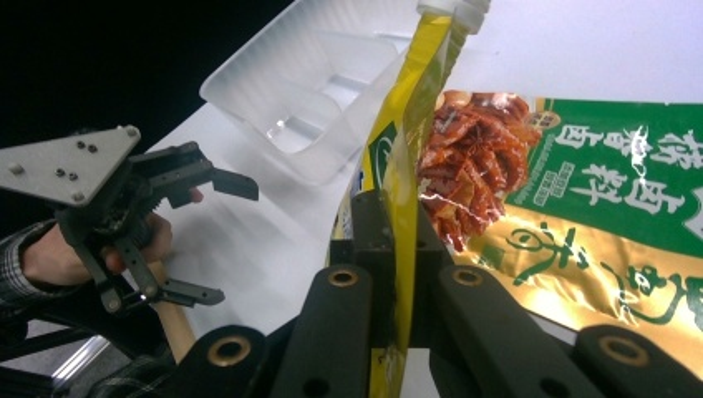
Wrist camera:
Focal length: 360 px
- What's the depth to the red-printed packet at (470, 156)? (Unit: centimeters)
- 26.8 cm.
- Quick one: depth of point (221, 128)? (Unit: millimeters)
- Maybe 476 mm.
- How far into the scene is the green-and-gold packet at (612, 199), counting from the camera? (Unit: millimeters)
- About 208 mm from the camera.
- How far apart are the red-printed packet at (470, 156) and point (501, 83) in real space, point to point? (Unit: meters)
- About 0.098 m, straight-line.
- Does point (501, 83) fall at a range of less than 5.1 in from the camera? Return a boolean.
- false
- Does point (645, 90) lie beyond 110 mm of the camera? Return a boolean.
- true
